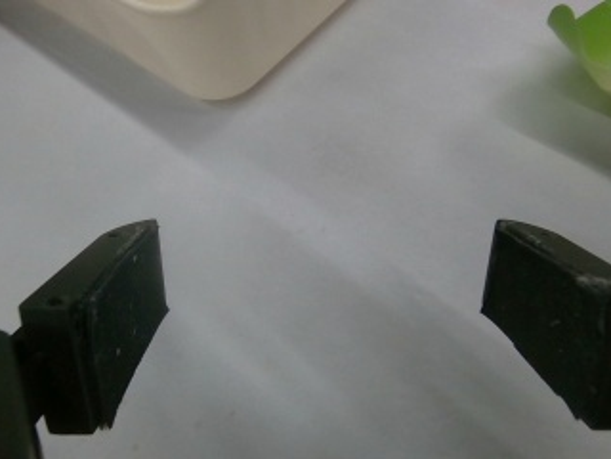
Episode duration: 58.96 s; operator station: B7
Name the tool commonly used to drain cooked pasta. A colander
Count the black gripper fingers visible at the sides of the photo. There are two black gripper fingers.
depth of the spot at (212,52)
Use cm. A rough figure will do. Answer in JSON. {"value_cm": 14}
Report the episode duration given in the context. The episode duration is 58.96 s.
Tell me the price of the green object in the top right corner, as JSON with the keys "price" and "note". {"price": null, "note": "The photo can't show what the green object cost."}
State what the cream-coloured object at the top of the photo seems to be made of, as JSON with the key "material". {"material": "plastic"}
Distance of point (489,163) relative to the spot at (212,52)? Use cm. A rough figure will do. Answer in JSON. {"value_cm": 11}
